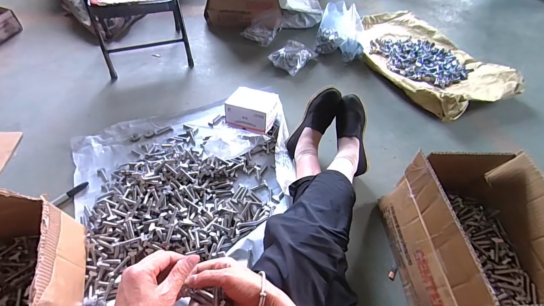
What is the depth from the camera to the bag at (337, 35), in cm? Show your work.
Edges: (344, 1), (344, 61)
Real span across the view ≈ 26.4 cm
Span in pixels = 61 - 1 = 60 px
Focal length ≈ 270 px
Depth = focal length * real span / span in pixels = 270 * 26.4 / 60 = 118.8 cm
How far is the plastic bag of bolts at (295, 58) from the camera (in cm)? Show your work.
Edges: (276, 67), (303, 44)
Real span across the view ≈ 15.4 cm
Span in pixels = sqrt((303 - 276)^2 + (67 - 44)^2) = 35 px
Depth = focal length * real span / span in pixels = 270 * 15.4 / 35 = 118.8 cm
